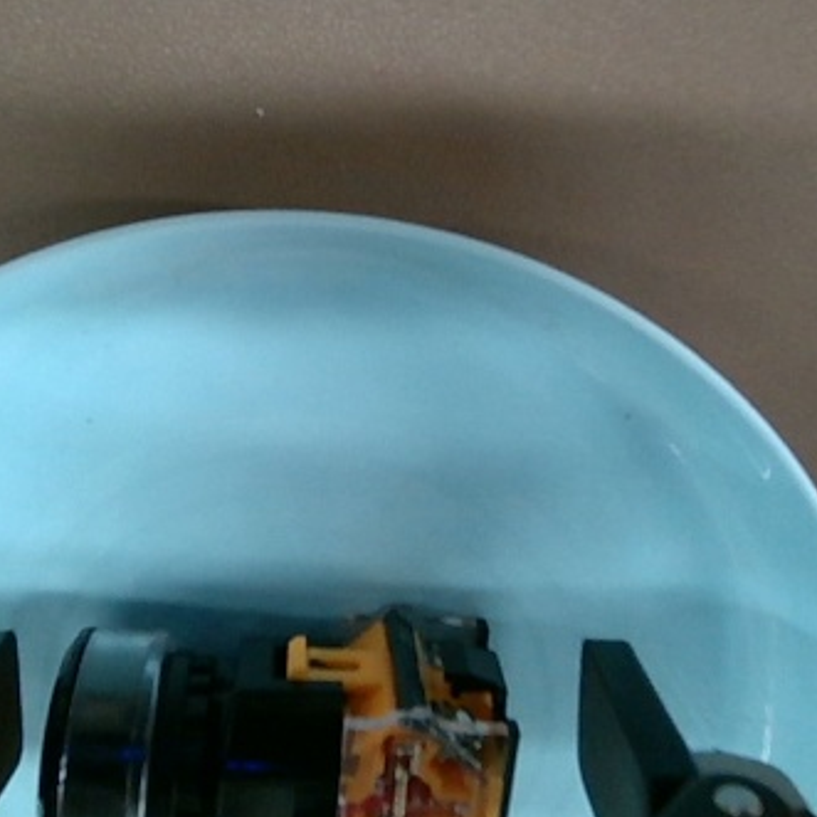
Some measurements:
From the orange switch at pixel 406,786, is the gripper toward the right or left edge of the image?
left
On the screen, to get to the light blue plate at pixel 292,413, which vertical direction does the orange switch at pixel 406,786 need to take?
up
